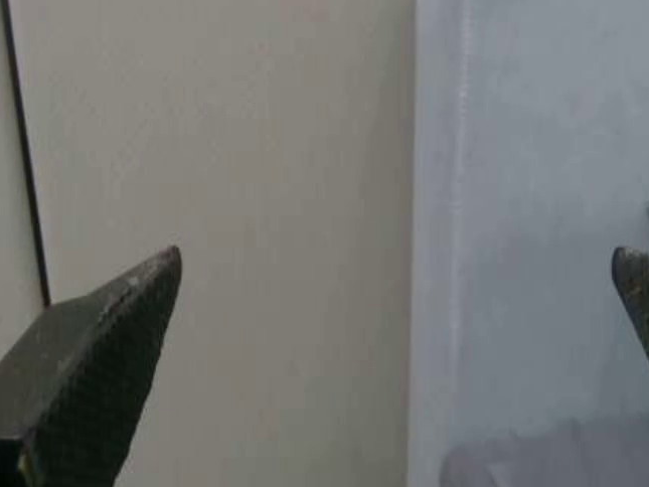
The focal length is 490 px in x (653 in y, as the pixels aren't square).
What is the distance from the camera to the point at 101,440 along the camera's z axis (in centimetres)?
8.7

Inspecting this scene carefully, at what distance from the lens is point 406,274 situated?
53.6 cm

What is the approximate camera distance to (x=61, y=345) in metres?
0.086

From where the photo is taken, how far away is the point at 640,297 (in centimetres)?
10.4

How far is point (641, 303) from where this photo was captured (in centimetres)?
10.5

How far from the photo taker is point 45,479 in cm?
7.3
